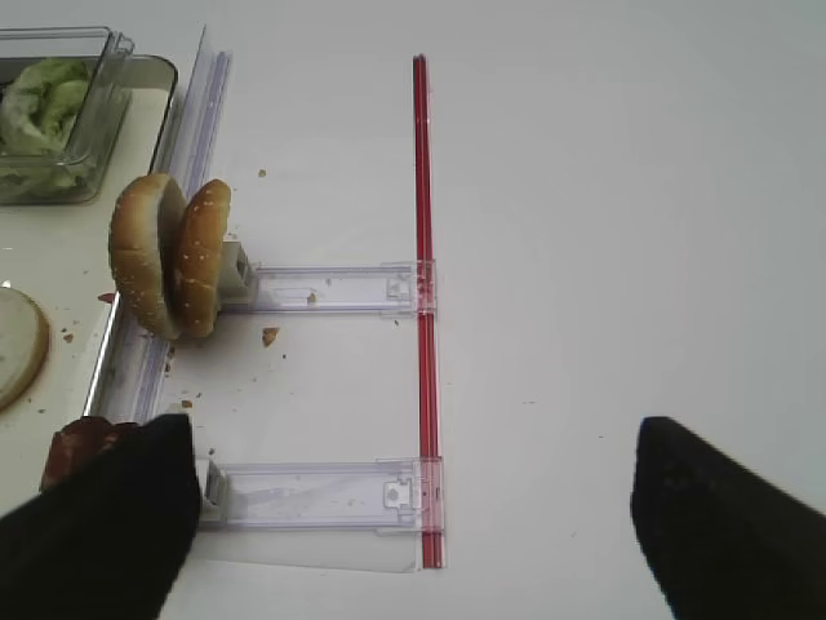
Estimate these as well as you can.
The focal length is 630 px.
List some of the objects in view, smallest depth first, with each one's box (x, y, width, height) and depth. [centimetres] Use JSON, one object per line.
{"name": "round bread slice", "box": [108, 173, 78, 167], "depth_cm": 32.1}
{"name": "round bread slice", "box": [174, 180, 57, 157], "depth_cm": 32.9}
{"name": "clear plastic shelf divider", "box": [196, 457, 248, 78], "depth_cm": 34.1}
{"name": "red plastic strip", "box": [413, 56, 31, 512], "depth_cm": 36.6}
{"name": "round bread slice", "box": [0, 287, 49, 124], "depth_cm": 37.7}
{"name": "clear plastic shelf divider", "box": [222, 261, 213, 55], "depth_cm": 41.0}
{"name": "white tray", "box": [0, 57, 177, 457], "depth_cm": 42.1}
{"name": "green lettuce", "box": [0, 58, 90, 141], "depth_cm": 45.0}
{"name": "clear plastic container", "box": [0, 27, 133, 177], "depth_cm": 45.1}
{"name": "clear plastic shelf divider", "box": [169, 27, 62, 171], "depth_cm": 46.8}

